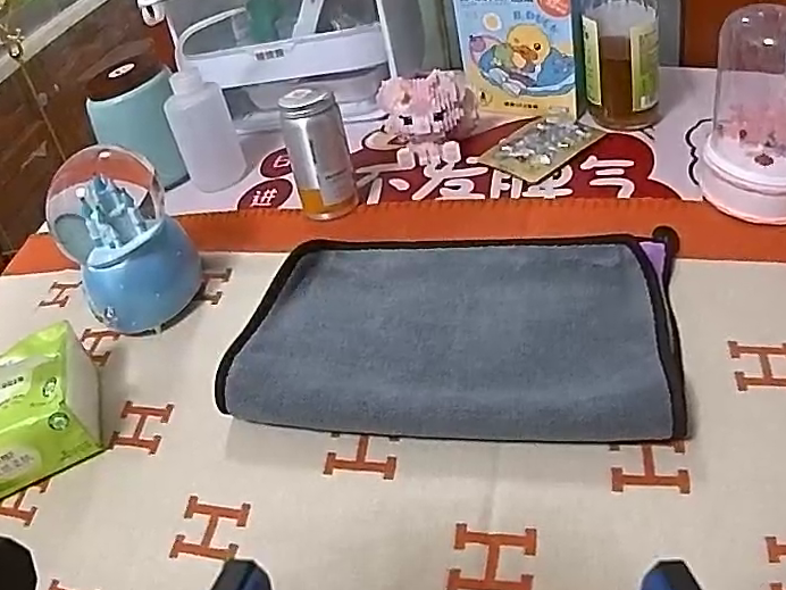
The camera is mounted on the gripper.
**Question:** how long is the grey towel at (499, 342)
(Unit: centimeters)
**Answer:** It measures roughly 30.3 centimeters.

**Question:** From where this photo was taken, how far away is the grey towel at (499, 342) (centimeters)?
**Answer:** The depth is 45.8 centimeters.

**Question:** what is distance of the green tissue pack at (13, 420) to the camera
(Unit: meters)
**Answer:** Looks like 0.407 meters.

